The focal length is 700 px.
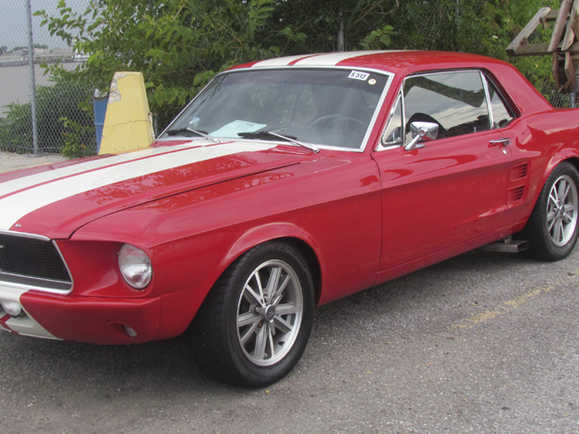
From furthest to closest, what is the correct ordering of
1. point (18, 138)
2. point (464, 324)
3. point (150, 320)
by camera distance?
point (18, 138) > point (464, 324) > point (150, 320)

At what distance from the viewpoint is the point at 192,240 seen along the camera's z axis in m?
2.73

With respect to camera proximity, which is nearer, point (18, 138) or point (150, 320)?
point (150, 320)

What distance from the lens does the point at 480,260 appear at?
524 cm

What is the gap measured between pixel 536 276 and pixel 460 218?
1009mm

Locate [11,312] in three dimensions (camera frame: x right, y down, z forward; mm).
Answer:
(-1126, 386, 2810)

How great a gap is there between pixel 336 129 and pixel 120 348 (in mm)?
1614

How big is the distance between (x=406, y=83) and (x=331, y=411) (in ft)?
6.42

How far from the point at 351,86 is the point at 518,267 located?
1.99m

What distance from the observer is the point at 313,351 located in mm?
3547

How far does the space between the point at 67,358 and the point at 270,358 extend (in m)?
1.06

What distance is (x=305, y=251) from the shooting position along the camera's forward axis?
3.31m

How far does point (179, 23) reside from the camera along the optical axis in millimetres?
6587

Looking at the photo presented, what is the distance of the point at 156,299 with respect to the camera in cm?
266

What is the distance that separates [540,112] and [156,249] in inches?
132

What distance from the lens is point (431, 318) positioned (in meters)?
4.00

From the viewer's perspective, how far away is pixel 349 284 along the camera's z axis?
11.7 feet

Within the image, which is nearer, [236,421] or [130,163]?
[236,421]

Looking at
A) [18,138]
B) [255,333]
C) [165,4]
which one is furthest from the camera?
[18,138]

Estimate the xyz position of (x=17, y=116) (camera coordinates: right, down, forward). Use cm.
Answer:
(-424, -156, 1088)

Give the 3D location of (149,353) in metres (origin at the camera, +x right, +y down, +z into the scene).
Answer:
(-0.71, 0.69, 3.52)

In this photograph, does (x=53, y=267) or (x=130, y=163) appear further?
(x=130, y=163)

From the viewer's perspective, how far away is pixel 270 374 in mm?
3127
